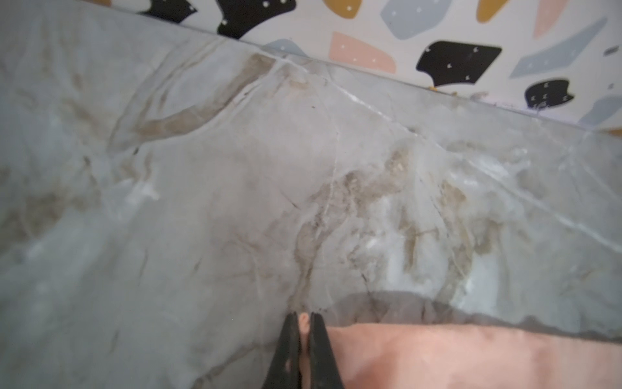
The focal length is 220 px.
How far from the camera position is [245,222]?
103 mm

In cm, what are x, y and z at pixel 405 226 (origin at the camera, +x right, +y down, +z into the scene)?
(5.5, 1.2, 12.2)

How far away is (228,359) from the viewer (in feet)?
0.291

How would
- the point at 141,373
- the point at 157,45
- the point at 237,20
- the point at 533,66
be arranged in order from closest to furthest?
1. the point at 141,373
2. the point at 157,45
3. the point at 237,20
4. the point at 533,66

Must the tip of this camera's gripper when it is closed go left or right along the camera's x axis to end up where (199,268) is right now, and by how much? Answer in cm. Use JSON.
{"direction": "left", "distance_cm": 4.5}

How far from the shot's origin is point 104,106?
0.101m

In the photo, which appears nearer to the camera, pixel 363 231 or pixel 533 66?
pixel 363 231

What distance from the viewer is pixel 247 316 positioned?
0.307 ft

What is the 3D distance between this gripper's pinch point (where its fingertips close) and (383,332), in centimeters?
3.8

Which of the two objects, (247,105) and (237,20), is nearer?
(247,105)

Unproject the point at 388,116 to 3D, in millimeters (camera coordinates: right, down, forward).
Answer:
(52, -52, 139)

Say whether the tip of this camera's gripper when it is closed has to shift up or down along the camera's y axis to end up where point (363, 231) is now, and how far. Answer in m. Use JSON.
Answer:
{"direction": "up", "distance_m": 0.037}

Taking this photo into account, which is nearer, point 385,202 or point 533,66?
point 385,202

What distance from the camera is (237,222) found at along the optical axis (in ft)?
0.335

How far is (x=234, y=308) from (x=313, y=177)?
0.226 ft

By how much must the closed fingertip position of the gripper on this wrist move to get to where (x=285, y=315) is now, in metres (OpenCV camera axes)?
(-0.009, -0.004, 0.003)

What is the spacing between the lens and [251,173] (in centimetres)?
10.9

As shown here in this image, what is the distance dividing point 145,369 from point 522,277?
0.654 ft

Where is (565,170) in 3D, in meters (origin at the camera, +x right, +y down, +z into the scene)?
(0.197, -0.024, 0.167)

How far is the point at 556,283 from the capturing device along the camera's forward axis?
13.8cm

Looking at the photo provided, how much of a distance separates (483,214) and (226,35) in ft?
0.652

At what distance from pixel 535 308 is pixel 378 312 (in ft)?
0.338

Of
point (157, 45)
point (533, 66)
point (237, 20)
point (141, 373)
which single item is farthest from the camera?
point (533, 66)

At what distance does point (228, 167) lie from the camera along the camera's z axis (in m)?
0.107

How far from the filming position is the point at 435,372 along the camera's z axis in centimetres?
10.3

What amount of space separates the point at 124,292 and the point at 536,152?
0.871ft

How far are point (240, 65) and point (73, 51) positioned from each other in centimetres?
7.6
